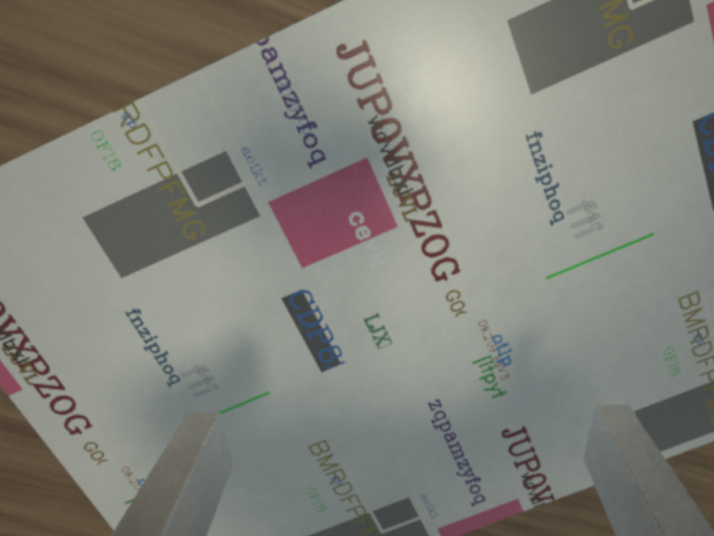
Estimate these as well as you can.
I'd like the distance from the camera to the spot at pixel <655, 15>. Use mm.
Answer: Around 144 mm.
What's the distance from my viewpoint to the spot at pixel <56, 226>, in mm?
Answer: The spot at pixel <56, 226> sits about 174 mm away.
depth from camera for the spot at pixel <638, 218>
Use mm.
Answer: About 162 mm.
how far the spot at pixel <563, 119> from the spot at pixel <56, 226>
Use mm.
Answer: It comes to 178 mm.
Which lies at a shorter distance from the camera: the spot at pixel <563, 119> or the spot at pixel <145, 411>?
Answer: Pretty sure it's the spot at pixel <563, 119>.
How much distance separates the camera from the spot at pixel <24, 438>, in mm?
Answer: I'd estimate 200 mm.
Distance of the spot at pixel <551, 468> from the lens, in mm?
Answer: Estimated at 194 mm.
